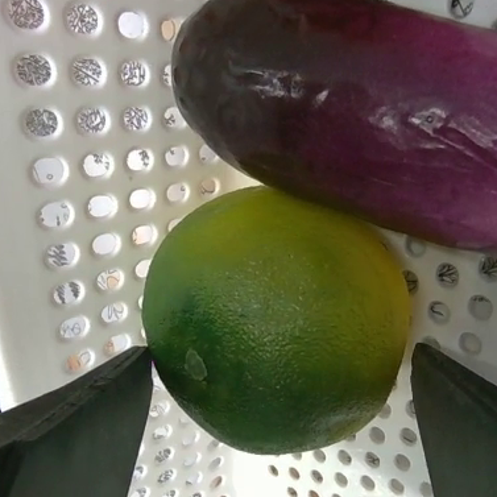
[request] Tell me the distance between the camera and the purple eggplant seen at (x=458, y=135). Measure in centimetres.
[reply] The purple eggplant seen at (x=458, y=135) has a depth from the camera of 8.7cm.
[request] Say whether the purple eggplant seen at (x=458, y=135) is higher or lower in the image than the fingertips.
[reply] The purple eggplant seen at (x=458, y=135) is higher in the image.
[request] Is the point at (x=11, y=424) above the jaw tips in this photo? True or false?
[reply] False.
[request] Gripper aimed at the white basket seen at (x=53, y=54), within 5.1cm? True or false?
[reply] False.
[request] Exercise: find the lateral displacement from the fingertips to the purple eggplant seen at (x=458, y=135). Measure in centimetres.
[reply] Relative to the jaws, the side-to-side position of the purple eggplant seen at (x=458, y=135) is 3.0cm right.
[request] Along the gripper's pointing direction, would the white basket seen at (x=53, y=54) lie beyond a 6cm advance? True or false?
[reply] False.
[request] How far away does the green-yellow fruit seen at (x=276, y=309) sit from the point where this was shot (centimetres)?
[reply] The depth of the green-yellow fruit seen at (x=276, y=309) is 11.5cm.
